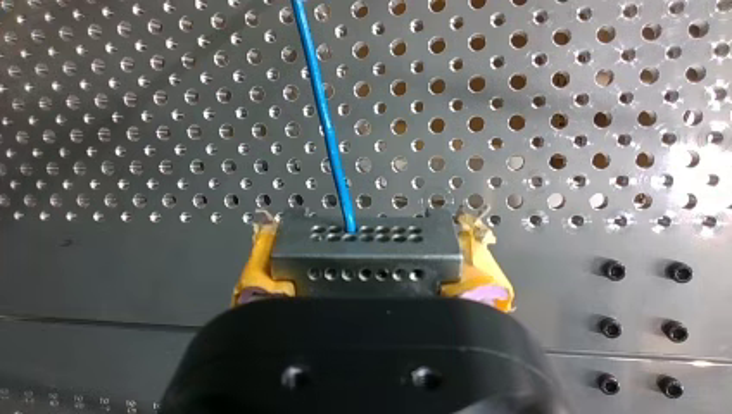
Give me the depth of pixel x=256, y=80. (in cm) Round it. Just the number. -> 29
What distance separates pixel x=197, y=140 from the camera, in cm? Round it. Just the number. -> 30
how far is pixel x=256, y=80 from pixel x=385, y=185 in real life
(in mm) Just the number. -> 93
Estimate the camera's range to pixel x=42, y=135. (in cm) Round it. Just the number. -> 32
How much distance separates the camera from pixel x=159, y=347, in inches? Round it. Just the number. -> 13
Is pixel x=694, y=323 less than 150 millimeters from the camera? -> no
